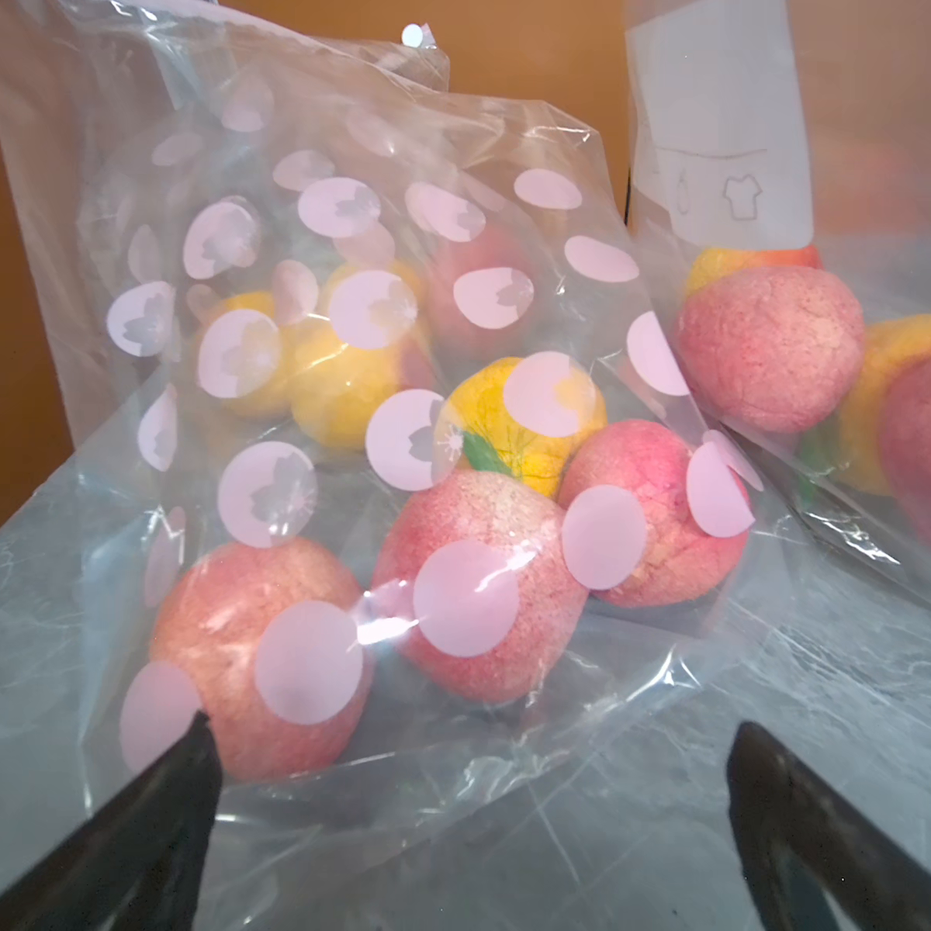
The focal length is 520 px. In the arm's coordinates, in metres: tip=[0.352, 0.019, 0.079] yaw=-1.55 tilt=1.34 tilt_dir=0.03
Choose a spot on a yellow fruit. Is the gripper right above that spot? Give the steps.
Yellow fruit: at (905, 340)
Spot straight below the gripper: (494, 867)
Offset right in the picture ≈ 0.156 m
Offset up in the picture ≈ 0.129 m
Picture right, in the arm's axes = (cos(yaw), sin(yaw)) = (cos(-1.55), sin(-1.55)) = (0.021, -1.000)
Picture up, in the arm's axes = (-sin(yaw), cos(yaw)) = (1.000, 0.021)
Move = offset right × picture right + offset up × picture up = 0.156 × (0.021, -1.000) + 0.129 × (1.000, 0.021) = (0.132, -0.153) m
New position = tip + move = (0.352, 0.019) + (0.132, -0.153) = (0.484, -0.134) m
Length of the move = √(0.132² + (-0.153)²) = 0.202 m
Lined up (within 0.02 m)? 0.202 ≥ 0.02, so no
